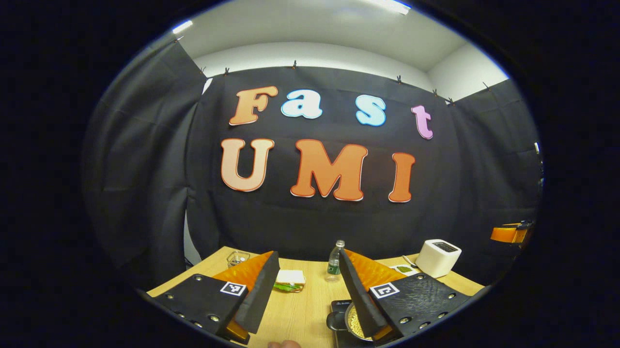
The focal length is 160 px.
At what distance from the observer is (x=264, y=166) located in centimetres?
71.7

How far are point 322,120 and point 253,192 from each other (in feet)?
1.742

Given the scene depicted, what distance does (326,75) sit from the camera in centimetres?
72.6

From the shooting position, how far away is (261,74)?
0.754 metres

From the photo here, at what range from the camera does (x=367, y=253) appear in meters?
0.665

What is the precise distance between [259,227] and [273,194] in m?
0.220

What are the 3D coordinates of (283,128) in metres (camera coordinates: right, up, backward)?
(-0.130, 0.265, -0.715)

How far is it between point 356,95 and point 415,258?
1.059m

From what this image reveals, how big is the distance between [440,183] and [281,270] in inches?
38.39

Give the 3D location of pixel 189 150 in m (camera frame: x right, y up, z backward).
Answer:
(-0.720, 0.173, -0.696)

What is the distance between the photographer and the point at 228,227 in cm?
74.0

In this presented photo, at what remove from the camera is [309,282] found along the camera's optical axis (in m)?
0.455

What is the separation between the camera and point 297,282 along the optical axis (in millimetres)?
400

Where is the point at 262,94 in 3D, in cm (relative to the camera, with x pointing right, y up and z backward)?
(-27.2, 53.4, -73.6)

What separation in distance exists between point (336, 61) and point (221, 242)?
64.65 inches

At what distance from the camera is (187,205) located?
26.70 inches

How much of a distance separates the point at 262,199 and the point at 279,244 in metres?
0.284

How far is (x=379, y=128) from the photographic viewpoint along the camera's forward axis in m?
0.687
